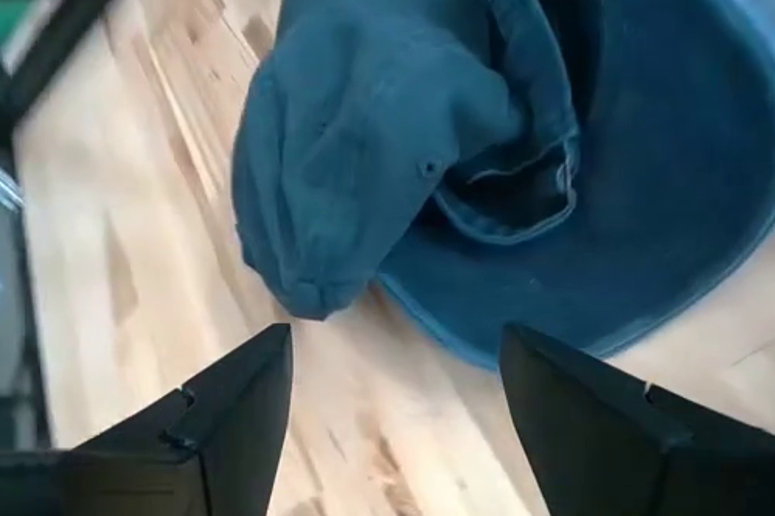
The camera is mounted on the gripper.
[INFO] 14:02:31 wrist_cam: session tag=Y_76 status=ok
Query: Robot, how far forward along the tool axis is the crumpled hat at (472, 148) from your fingertips? Use millimetres.
Result: 105 mm
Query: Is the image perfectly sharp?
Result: The image is somewhat soft, with blur noticeable toward the left edge.
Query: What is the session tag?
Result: Y_76
Query: Operator question: how far should I jog the arm left/right and up/down to center on the crumpled hat at (472, 148)? Use millimetres.
Result: 34 mm to the right; 26 mm up
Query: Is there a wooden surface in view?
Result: Yes, a light wooden surface is visible.
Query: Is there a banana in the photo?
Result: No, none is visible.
